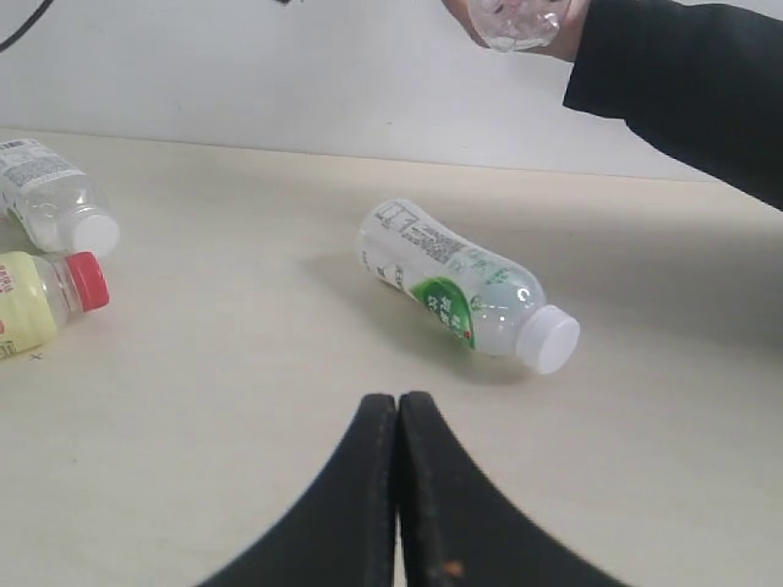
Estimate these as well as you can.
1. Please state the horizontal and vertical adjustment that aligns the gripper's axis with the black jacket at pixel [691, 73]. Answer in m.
right 0.195 meters, up 0.056 meters
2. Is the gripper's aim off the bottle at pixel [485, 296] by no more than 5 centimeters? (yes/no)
no
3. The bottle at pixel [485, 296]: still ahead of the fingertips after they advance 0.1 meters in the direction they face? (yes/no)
yes
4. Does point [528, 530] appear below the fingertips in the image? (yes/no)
yes
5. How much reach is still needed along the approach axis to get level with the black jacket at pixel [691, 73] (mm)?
306 millimeters
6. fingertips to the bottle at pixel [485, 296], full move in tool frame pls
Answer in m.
right 0.059 meters, down 0.068 meters, forward 0.234 meters
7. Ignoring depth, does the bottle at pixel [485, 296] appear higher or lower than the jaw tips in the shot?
higher
